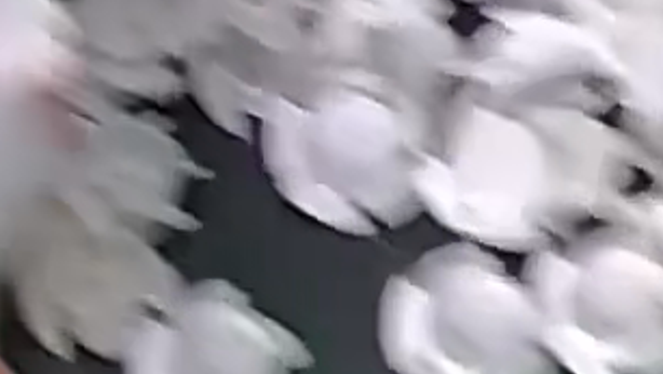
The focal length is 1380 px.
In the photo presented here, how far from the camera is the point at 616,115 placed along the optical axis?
403 mm

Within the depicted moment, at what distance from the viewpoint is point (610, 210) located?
0.38m

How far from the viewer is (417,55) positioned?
1.296ft

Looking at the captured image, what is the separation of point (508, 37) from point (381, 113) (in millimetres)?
40

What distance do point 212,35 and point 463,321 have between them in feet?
0.34

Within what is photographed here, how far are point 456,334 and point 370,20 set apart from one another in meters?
0.09

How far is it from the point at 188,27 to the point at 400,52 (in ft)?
0.20

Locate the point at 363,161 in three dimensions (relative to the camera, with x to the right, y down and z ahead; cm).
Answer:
(0.9, -0.7, 37.9)

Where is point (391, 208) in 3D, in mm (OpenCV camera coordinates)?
(16, 6, 380)

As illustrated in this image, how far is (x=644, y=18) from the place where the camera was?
0.39m

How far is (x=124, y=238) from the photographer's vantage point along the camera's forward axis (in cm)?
36.2

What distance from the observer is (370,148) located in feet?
1.24

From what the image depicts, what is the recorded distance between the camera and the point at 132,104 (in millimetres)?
377

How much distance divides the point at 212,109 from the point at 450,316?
8.7 centimetres

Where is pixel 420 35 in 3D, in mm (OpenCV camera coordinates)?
(25, -43, 393)

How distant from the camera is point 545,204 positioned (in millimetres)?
384

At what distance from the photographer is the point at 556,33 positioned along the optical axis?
38.1cm
